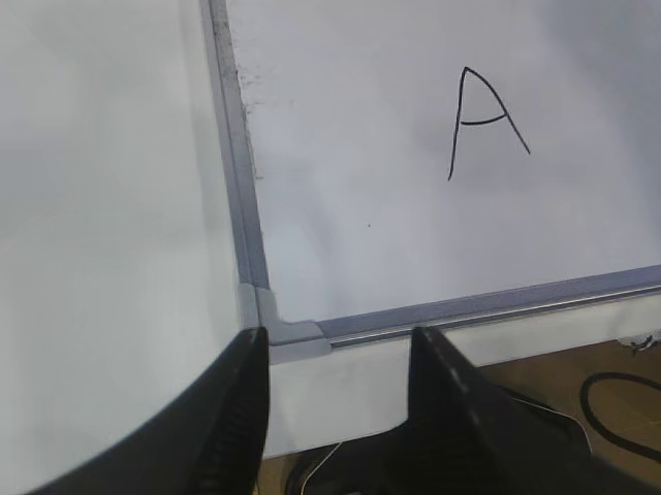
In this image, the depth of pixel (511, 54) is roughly 36 cm.
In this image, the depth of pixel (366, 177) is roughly 32 cm.
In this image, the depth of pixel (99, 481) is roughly 6 cm.
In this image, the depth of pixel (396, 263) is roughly 31 cm.
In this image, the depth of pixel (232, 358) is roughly 10 cm.
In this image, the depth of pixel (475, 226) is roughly 32 cm.
